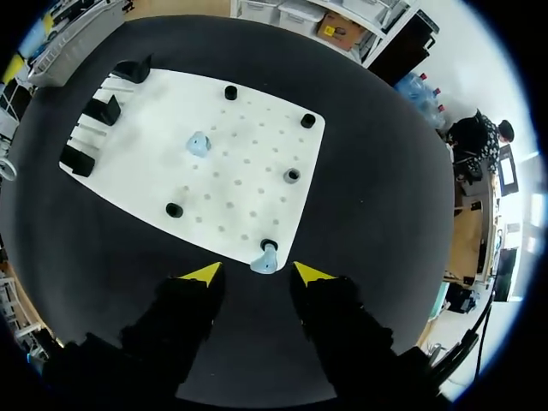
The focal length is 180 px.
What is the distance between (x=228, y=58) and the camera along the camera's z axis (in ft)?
0.564

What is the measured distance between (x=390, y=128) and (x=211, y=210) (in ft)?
0.835

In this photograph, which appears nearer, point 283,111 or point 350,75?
point 283,111

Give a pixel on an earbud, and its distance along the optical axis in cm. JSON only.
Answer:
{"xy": [264, 258], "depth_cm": 11.4}

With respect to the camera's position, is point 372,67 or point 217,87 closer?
point 217,87

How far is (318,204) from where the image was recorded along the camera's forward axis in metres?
0.163

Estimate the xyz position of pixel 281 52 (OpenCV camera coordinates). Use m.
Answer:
(0.024, -0.201, 0.185)

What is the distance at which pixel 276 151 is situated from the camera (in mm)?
157

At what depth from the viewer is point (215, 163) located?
0.147 meters

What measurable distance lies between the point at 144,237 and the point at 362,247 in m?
0.212

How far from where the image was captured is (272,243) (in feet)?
0.449

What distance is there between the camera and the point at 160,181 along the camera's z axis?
13.7cm

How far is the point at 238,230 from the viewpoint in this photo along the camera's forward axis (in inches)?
5.66

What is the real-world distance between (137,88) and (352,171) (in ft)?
0.858

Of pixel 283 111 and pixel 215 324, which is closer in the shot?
pixel 215 324

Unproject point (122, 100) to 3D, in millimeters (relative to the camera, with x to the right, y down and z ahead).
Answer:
(-162, -115, 137)

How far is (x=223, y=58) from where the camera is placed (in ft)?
0.560
